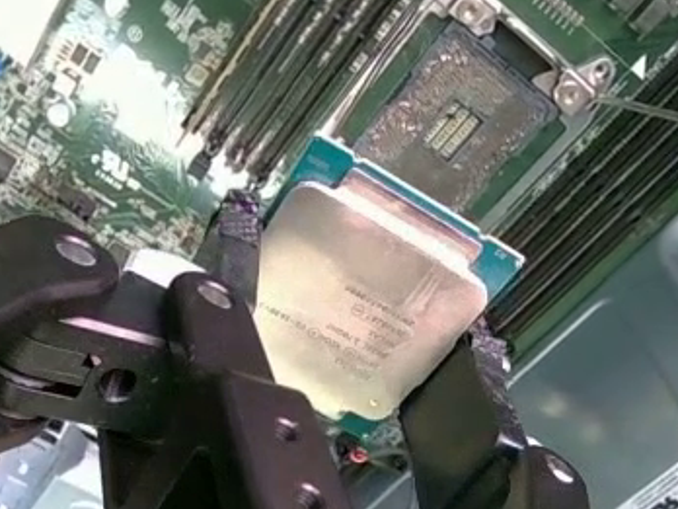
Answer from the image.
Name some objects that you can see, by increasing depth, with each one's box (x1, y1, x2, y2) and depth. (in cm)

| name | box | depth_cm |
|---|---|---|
| metal CPU socket | [255, 170, 489, 421] | 14.2 |
| metal CPU socket | [357, 25, 557, 211] | 27.8 |

